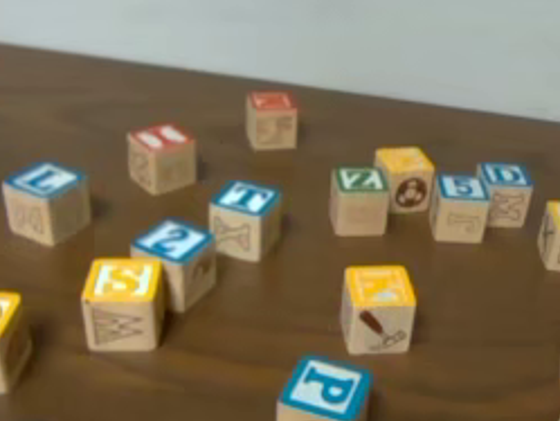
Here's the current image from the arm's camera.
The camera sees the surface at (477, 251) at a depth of 42.5 centimetres.
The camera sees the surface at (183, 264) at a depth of 35.6 centimetres.
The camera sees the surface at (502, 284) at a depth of 39.7 centimetres.
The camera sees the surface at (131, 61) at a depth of 63.9 centimetres.
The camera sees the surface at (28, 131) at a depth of 52.3 centimetres.
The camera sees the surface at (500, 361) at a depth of 34.3 centimetres.
